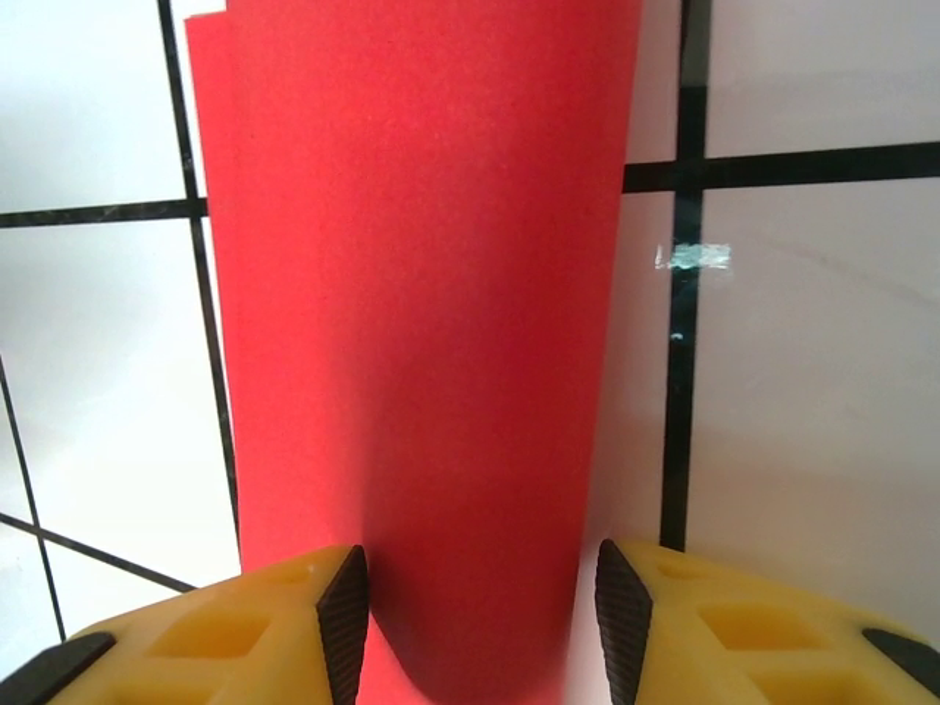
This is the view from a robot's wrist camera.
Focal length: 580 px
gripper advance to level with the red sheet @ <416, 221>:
11 mm
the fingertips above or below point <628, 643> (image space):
above
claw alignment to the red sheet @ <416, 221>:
9 mm to the left; 54 mm up
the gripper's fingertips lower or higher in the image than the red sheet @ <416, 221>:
lower
